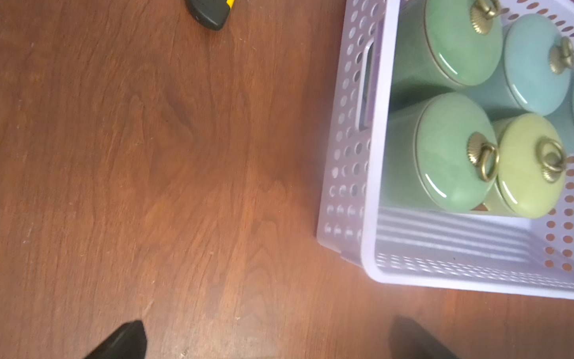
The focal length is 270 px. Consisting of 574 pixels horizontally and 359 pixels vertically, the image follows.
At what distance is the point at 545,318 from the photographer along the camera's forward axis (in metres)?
0.376

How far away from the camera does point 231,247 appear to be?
0.213m

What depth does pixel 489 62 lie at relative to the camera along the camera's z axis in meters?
0.207

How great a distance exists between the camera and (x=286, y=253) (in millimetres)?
232

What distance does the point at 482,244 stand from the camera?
32.8cm

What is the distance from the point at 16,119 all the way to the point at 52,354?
5.66 inches

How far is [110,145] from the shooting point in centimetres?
18.0

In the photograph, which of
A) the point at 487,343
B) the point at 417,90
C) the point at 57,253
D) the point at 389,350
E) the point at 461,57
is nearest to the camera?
the point at 57,253

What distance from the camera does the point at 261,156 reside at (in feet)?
0.738

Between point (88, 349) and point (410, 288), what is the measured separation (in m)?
0.284

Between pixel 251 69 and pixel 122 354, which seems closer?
pixel 122 354

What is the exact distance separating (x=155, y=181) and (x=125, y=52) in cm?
9.1

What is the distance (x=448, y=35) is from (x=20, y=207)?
30.3 cm

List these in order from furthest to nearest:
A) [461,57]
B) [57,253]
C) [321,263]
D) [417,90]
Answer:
1. [321,263]
2. [417,90]
3. [461,57]
4. [57,253]

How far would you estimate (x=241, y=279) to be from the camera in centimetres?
21.6

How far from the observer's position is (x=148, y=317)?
0.616ft

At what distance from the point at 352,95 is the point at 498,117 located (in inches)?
5.45

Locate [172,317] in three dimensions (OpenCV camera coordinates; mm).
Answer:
(-86, 96, 194)

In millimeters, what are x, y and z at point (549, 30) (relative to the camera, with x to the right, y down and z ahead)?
(211, -113, 227)

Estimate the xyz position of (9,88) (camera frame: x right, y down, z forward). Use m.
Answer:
(-0.178, -0.055, 0.158)

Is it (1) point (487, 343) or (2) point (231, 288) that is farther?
(1) point (487, 343)

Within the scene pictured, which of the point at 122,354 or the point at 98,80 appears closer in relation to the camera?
the point at 122,354

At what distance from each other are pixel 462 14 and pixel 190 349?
29.8 centimetres
